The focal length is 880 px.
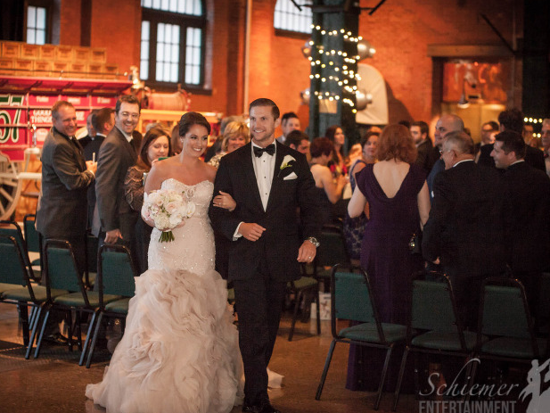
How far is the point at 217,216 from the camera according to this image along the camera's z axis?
5.49 metres

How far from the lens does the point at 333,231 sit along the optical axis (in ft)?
27.1

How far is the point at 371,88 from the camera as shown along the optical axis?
21600 mm

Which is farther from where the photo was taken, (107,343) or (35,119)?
(35,119)

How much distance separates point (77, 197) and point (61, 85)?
6892mm

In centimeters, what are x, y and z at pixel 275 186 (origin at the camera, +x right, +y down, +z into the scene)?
(0, -12, 535)

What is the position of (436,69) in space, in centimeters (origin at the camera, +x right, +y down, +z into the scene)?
(417, -355, 2289)

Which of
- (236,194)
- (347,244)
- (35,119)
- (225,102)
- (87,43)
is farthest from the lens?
(225,102)

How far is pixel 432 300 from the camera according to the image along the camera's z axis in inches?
213

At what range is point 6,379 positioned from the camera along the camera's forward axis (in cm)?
611

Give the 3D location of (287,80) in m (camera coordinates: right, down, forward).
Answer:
(0.32, -3.27, 22.98)

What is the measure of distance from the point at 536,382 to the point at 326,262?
9.57ft

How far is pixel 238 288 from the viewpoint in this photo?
536 centimetres

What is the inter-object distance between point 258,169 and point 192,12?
657 inches

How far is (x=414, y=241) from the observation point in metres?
6.13

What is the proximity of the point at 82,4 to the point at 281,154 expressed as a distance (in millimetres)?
14125

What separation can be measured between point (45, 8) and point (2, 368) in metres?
12.9

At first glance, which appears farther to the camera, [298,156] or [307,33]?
[307,33]

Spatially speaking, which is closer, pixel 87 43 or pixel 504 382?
pixel 504 382

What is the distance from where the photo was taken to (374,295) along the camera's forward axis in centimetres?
562

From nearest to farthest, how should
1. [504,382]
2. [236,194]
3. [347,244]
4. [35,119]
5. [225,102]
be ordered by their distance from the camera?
[236,194]
[504,382]
[347,244]
[35,119]
[225,102]

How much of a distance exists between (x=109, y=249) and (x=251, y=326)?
2183 mm

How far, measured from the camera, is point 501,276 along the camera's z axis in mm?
5354
